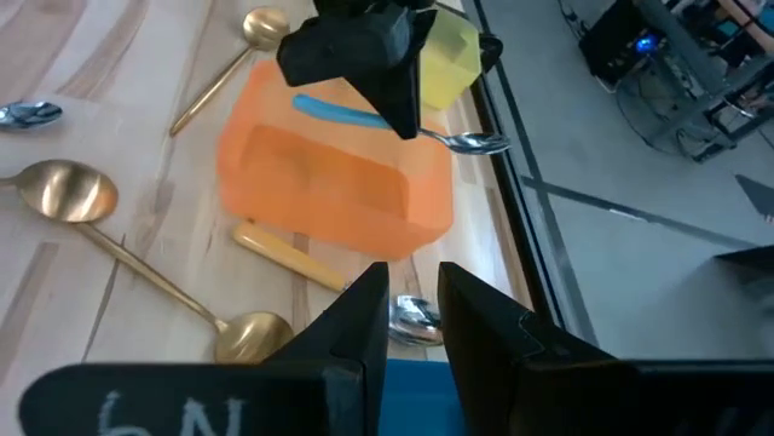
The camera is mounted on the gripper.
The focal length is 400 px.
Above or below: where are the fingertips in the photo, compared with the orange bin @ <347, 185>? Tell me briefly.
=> In the photo, the fingertips are below the orange bin @ <347, 185>.
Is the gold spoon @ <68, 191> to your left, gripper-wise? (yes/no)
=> Yes.
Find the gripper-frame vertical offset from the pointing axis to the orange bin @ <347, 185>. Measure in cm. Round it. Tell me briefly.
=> It's 5 centimeters down in the gripper's frame.
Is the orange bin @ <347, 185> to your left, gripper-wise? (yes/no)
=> Yes.
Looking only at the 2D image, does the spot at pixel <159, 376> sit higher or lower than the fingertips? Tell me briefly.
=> The spot at pixel <159, 376> is lower in the 2D image.
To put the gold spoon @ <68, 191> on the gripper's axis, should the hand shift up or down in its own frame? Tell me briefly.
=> The gripper should go down.
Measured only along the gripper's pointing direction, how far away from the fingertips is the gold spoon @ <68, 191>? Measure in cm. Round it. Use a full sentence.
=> Counting only the direction the gripper points, the gold spoon @ <68, 191> is ahead of the jaw tips by 16 centimeters.
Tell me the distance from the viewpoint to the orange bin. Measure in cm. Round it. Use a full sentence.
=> The orange bin appears at a camera distance of 38 centimeters.
